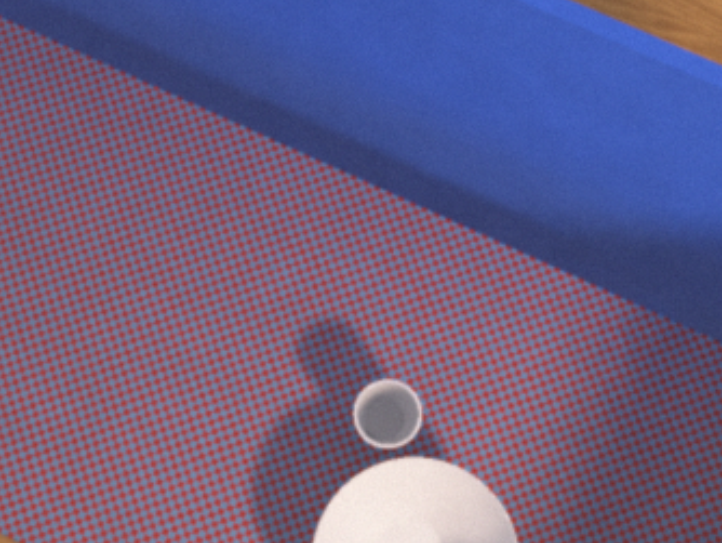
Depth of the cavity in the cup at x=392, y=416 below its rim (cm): 9.5
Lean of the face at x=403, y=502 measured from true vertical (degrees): 41
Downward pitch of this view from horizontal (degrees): 77
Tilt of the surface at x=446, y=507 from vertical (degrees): 39
